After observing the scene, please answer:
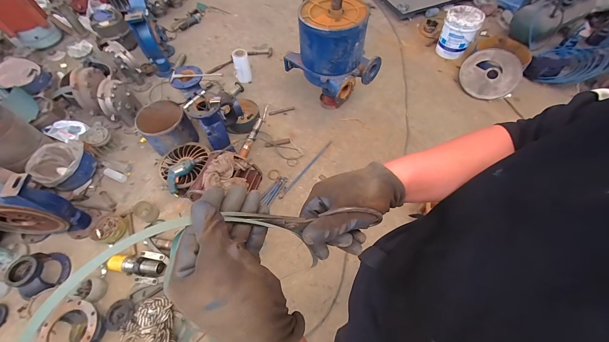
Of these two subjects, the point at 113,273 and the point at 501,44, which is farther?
the point at 501,44

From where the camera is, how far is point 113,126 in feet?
6.341

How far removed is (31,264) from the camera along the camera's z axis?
4.460ft

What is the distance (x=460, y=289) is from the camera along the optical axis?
263 mm

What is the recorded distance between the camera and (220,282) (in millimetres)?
214

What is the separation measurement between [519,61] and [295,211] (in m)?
2.134

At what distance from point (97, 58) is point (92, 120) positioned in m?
0.544

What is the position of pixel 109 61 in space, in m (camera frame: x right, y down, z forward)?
(-1.645, -0.930, 2.211)

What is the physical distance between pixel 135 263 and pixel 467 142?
157.3 centimetres

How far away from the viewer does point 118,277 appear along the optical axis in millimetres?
1402

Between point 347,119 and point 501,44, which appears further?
point 501,44

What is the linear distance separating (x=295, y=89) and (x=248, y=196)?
1.940m

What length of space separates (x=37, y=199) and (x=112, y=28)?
1680 millimetres

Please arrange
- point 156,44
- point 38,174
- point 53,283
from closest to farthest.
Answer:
point 53,283
point 38,174
point 156,44

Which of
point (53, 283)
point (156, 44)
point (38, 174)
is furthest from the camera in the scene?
point (156, 44)

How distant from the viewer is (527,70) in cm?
207.2

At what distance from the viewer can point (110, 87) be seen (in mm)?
1721

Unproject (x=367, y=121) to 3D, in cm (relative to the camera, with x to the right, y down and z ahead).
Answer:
(46.5, -36.5, 194.3)

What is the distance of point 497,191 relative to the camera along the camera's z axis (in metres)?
0.291

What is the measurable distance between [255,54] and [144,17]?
2.737 feet

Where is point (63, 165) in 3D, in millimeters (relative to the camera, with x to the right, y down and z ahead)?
(-1569, -36, 1706)

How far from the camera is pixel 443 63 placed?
2.158 m
